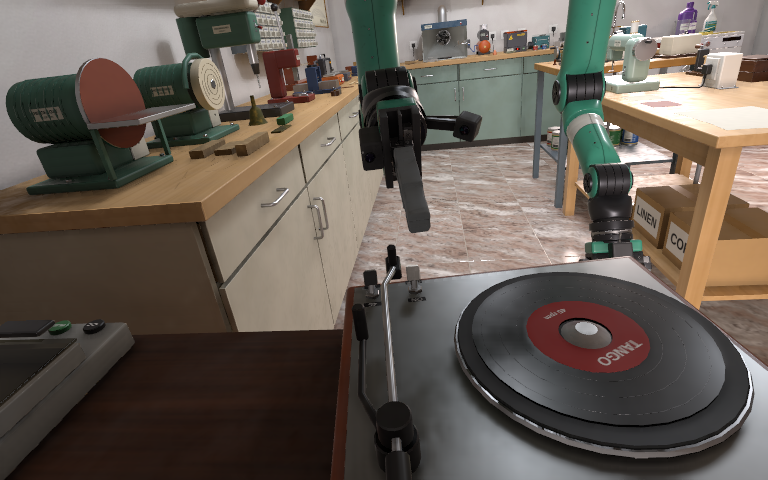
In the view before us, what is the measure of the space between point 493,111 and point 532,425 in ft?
14.000

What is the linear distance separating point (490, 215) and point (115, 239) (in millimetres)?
2287

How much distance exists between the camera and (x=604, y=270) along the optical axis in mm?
430

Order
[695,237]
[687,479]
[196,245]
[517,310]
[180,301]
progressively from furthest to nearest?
[695,237], [180,301], [196,245], [517,310], [687,479]

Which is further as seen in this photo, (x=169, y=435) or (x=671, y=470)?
(x=169, y=435)

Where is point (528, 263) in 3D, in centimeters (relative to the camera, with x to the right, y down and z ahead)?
(74.4, 12.1, 212.5)

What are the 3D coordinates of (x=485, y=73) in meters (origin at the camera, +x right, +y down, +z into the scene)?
(0.987, -1.619, 4.014)

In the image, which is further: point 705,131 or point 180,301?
point 705,131

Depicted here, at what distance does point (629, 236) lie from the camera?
2.279 feet

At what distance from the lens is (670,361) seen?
11.45 inches

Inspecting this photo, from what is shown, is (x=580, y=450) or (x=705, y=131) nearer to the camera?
(x=580, y=450)

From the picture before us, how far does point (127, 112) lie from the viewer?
940mm

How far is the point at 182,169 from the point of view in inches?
38.62

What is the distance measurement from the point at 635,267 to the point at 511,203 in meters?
2.541

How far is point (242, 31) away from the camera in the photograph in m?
1.554

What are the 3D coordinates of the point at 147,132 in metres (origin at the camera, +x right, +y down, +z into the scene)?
(-0.868, -0.395, 1.516)

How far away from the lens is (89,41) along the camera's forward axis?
127.9 centimetres

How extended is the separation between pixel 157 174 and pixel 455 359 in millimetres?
893

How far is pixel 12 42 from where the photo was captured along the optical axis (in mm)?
1041

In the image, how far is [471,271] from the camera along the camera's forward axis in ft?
6.937

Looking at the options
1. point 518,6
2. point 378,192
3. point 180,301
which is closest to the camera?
point 180,301

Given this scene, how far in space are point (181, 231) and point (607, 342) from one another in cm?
73.0

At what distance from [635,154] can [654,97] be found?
114.3 centimetres
